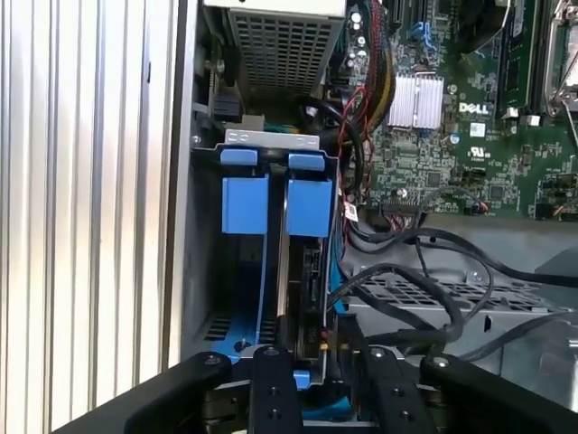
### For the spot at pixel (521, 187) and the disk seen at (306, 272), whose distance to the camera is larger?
spot at pixel (521, 187)

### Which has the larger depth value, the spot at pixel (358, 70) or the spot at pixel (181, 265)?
spot at pixel (358, 70)

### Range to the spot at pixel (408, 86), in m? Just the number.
0.295

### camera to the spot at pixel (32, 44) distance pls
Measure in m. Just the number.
0.301

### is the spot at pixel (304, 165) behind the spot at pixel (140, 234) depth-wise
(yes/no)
No

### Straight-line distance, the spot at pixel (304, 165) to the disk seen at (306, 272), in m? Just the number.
0.050

